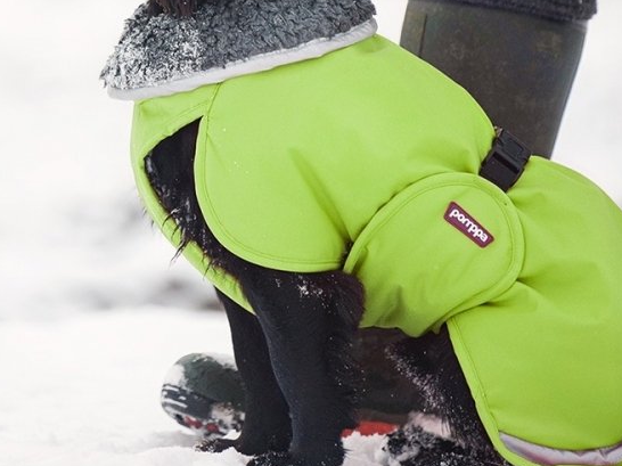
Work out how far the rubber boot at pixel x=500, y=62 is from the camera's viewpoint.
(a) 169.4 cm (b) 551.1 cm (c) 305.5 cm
a
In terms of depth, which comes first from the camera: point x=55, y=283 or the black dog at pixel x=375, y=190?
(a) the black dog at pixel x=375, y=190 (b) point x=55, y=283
a
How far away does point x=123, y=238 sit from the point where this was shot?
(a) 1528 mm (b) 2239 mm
b
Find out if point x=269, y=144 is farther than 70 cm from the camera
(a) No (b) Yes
b
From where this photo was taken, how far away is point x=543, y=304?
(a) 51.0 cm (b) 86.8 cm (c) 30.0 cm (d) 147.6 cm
d
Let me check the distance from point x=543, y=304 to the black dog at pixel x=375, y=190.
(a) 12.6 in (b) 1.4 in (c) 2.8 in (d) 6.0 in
d
